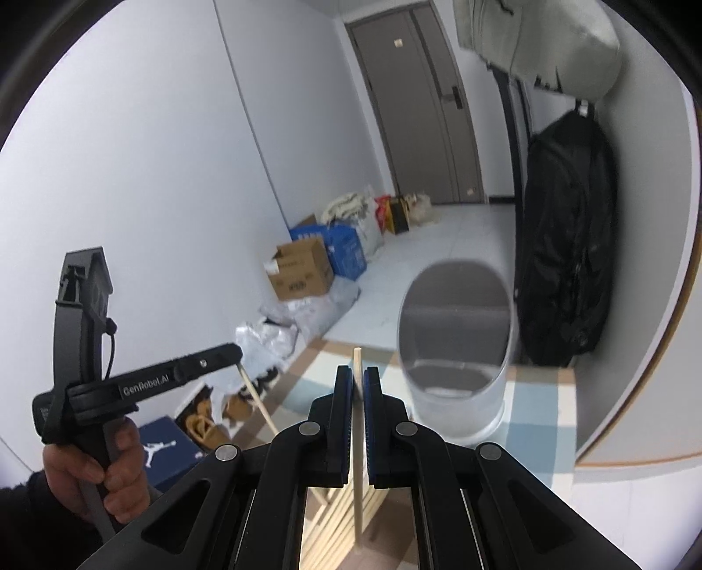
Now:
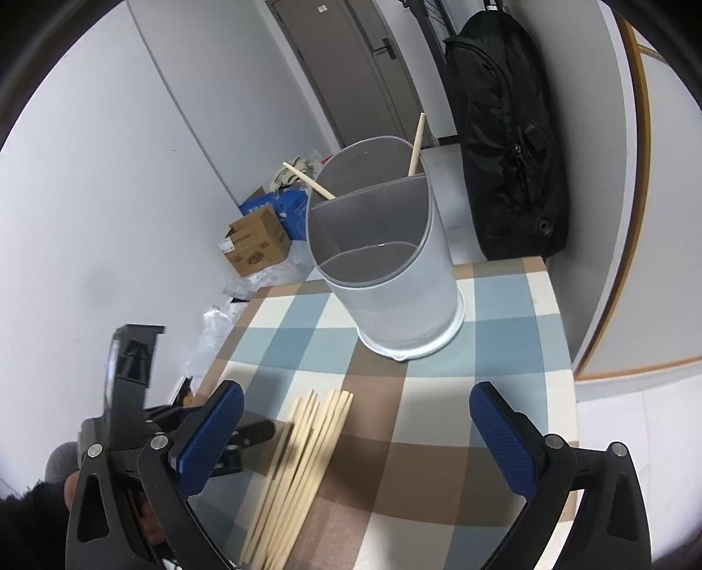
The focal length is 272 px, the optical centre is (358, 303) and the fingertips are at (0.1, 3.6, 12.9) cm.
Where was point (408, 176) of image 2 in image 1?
[495, 310]
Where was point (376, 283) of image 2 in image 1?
[450, 397]
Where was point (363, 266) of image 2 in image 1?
[440, 378]
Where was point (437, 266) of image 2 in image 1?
[501, 387]
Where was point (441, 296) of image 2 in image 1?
[493, 407]
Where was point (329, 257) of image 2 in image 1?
[413, 361]
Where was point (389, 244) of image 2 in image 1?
[467, 368]
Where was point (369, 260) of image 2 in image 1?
[447, 375]
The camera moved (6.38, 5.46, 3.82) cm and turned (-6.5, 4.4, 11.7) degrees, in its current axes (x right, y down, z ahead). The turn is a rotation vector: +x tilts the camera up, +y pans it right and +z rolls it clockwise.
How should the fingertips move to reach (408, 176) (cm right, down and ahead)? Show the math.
Same point in image 1: (495, 310)
Lens distortion: too large to triangulate
Depth by eye ≈ 18.9 cm
Right of the camera ≈ 3.8 cm
Down from the camera ≈ -9.7 cm
From the fingertips = (right, down, depth) - fingertips = (3.8, -9.7, 18.9) - (0.1, 3.6, 12.9) = (3.7, -13.3, 6.0) cm
Would the fingertips close on that exact spot? no
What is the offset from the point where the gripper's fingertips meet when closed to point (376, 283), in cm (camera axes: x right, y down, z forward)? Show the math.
Same point in image 1: (450, 397)
Lens distortion: too large to triangulate
Depth by eye ≈ 18.4 cm
Right of the camera = (x - centre x) × depth / focal length = (376 - 358) × 18.4 / 272 = 1.2 cm
Down from the camera = (y - centre y) × depth / focal length = (283 - 303) × 18.4 / 272 = -1.4 cm
From the fingertips = (right, down, depth) - fingertips = (1.2, -1.4, 18.4) - (0.1, 3.6, 12.9) = (1.1, -5.0, 5.5) cm
Would the fingertips close on that exact spot? no
